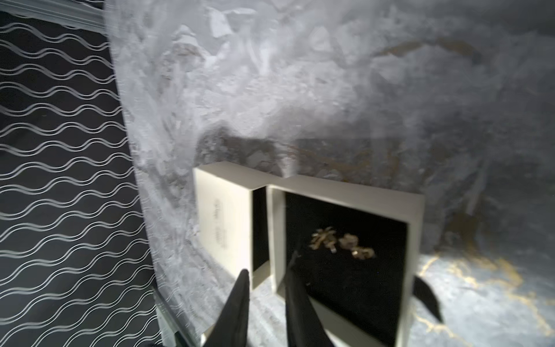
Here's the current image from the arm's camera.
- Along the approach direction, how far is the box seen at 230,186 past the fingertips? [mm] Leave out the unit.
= 61
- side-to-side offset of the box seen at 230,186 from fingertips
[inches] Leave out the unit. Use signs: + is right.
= -1.2
